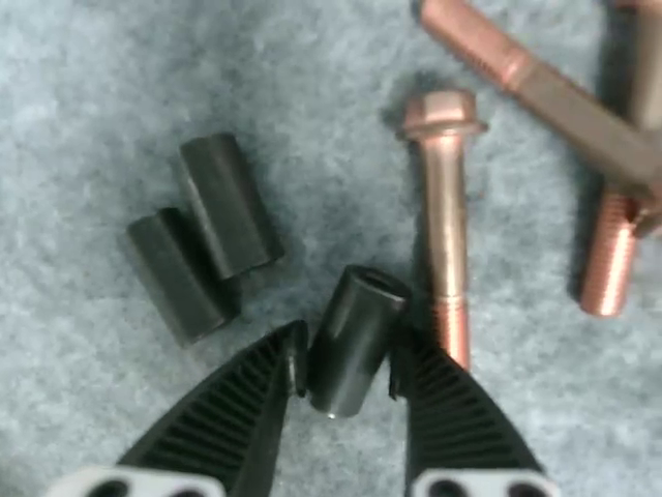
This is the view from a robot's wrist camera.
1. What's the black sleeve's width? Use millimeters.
Around 17 millimetres, I'd say.
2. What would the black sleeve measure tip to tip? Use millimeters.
close to 36 millimetres
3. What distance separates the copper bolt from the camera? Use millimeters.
About 105 millimetres from the camera.
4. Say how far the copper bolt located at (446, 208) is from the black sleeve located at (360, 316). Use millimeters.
approx 31 millimetres
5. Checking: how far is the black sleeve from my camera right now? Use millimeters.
107 millimetres, roughly.
